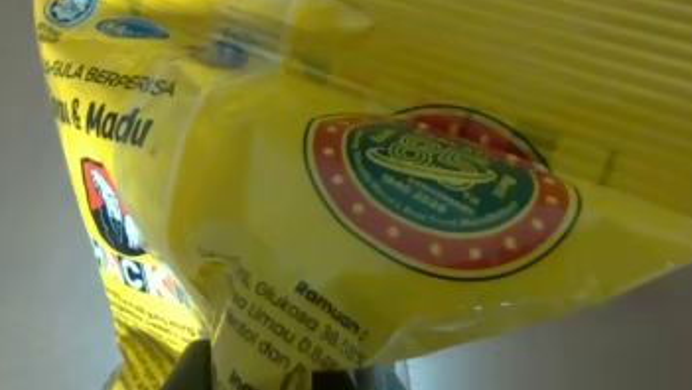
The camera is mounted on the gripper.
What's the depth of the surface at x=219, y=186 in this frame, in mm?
About 79 mm.
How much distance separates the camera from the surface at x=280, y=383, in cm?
7 cm, roughly.
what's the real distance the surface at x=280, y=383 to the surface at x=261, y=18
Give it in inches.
Approximately 2 in.
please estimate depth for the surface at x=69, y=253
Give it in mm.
Maybe 196 mm.
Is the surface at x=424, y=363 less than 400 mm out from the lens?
Yes.
